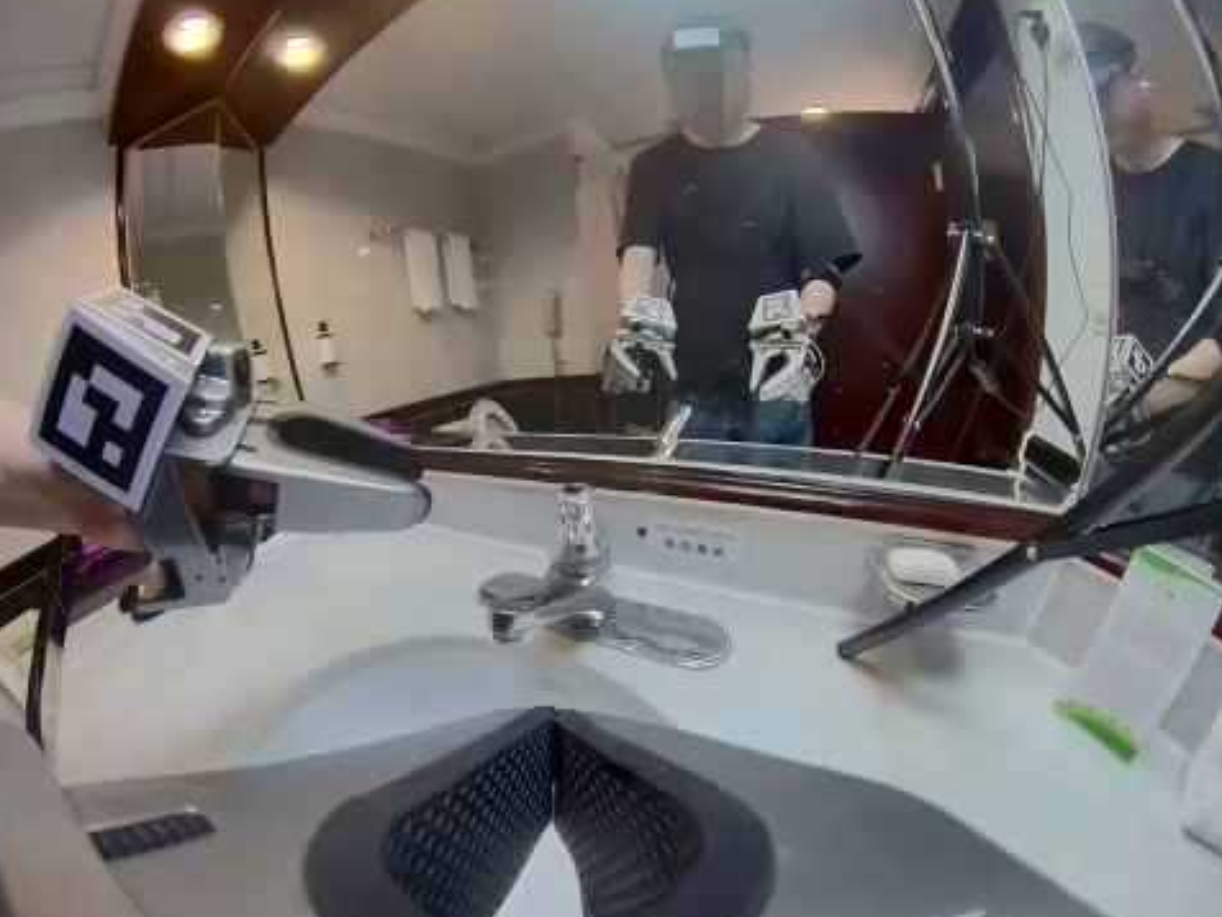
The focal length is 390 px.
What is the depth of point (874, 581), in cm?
29.8
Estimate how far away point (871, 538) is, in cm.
28.6
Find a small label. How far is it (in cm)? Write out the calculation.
Pixel: (699, 545)
Endpoints: (649, 542), (741, 551)
Size in the image = sqrt((741 - 649)^2 + (551 - 542)^2) = 92 px
Physical size: about 9.6 cm
Distance = focal length * physical size / size in the image = 390 * 9.6 / 92 = 40.7 cm
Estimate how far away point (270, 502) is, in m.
0.153
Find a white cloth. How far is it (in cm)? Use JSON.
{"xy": [419, 245], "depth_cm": 144.3}
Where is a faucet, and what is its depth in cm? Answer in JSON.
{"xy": [568, 602], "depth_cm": 30.9}
